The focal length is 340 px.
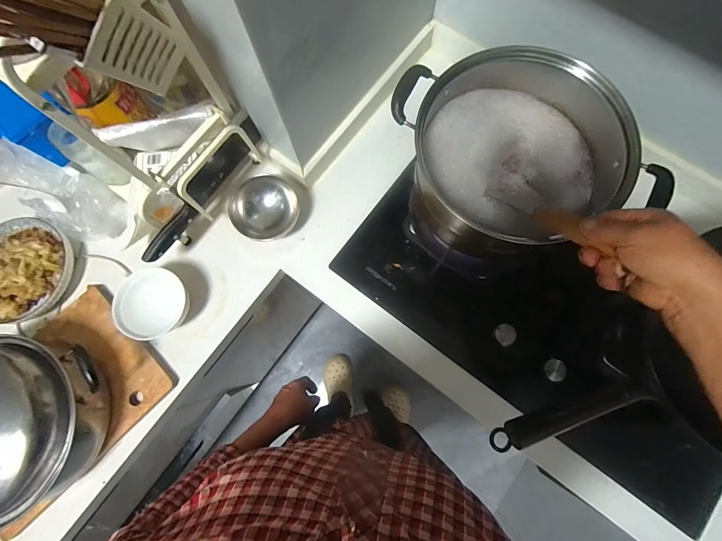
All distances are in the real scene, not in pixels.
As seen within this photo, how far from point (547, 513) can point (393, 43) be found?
125.8 cm

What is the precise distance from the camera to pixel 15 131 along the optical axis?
0.56m

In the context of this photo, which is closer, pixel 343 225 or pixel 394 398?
pixel 343 225

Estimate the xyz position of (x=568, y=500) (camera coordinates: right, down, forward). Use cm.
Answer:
(56.0, 62.1, 91.1)

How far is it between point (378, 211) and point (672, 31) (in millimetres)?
530

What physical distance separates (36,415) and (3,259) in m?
0.36

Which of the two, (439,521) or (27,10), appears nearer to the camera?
(439,521)

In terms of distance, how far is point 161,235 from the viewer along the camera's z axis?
1.853ft

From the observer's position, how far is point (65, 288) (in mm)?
641

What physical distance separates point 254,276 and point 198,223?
0.527ft

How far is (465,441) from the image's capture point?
47.87 inches

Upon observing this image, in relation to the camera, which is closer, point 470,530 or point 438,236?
point 470,530

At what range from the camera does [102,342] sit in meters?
0.61

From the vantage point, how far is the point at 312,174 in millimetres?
652

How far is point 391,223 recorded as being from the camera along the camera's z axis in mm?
628

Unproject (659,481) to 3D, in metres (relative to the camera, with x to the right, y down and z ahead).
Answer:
(0.466, 0.330, 0.527)

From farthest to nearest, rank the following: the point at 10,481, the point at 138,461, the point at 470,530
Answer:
the point at 138,461
the point at 10,481
the point at 470,530

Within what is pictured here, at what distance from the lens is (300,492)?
259mm

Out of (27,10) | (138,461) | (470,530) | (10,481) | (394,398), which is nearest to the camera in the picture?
(470,530)

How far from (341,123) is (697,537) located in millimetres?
879

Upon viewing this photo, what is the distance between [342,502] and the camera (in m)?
0.25

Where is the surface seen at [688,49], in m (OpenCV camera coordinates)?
(0.509, -0.343, 0.524)

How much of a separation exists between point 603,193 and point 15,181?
1014 mm
